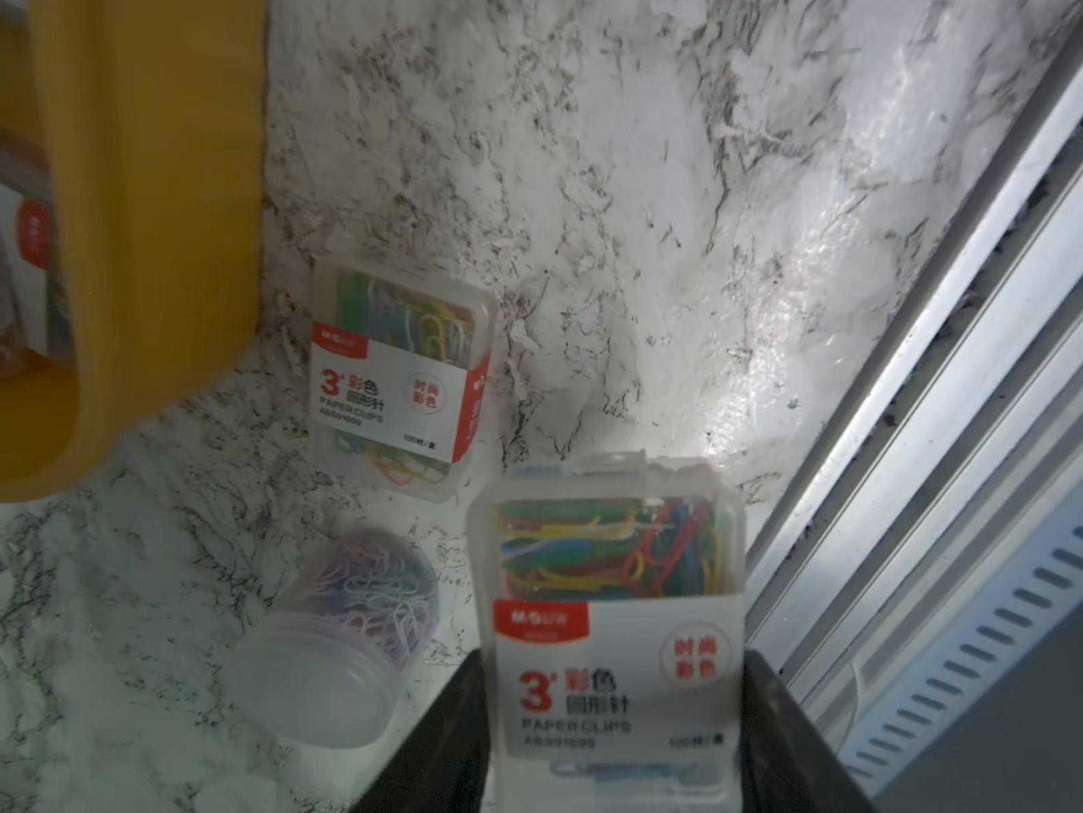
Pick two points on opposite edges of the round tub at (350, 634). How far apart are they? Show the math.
True size ≈ 5.5 cm
Opposite edges: (287, 591), (399, 692)
Size in pixels = √((399 − 287)² + (692 − 591)²) = 151 px
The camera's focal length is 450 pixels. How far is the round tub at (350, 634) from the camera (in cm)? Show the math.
Depth = focal length × true size / size in pixels = 450 × 5.5 / 151 = 16.4 cm
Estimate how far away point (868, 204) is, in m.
0.14
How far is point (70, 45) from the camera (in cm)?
8.5
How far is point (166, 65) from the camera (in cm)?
10.4
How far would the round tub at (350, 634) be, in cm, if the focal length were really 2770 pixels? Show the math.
Depth = focal length × true size / size in pixels = 2770 × 5.5 / 151 = 100.9 cm
